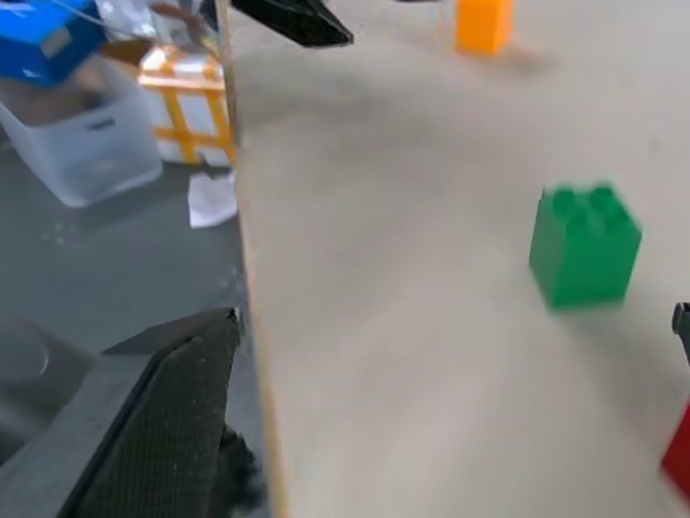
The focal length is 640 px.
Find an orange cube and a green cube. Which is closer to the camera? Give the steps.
Orange cube: at (486, 2), depth ≈ 41.4 cm
Green cube: at (587, 237), depth ≈ 23.3 cm
Depths: 23.3 < 41.4
Closer to the camera: green cube
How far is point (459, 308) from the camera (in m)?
0.254
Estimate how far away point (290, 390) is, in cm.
22.2
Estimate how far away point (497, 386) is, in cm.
22.5
